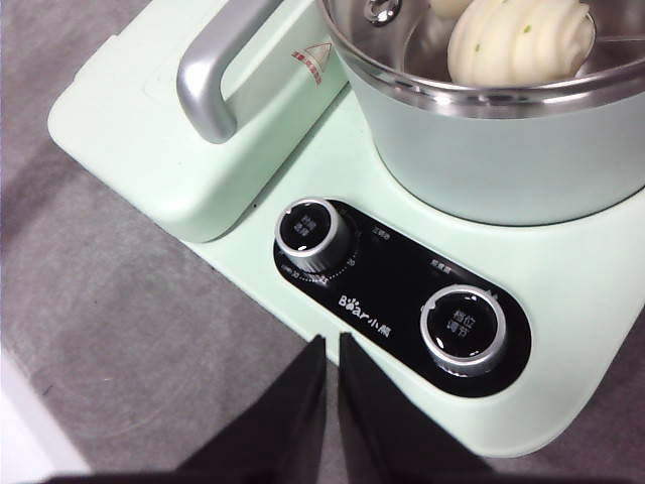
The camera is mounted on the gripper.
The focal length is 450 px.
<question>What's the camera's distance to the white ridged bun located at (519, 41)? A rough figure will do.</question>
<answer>Approximately 18 centimetres</answer>
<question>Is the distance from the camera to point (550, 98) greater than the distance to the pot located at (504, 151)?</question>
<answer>No</answer>
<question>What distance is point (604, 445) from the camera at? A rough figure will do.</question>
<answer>Approximately 21 centimetres</answer>
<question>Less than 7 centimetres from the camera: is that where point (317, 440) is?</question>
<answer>No</answer>
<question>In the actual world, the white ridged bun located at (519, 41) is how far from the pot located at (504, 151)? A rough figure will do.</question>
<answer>Approximately 5 centimetres</answer>
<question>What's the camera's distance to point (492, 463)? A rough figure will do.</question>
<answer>Approximately 22 centimetres</answer>
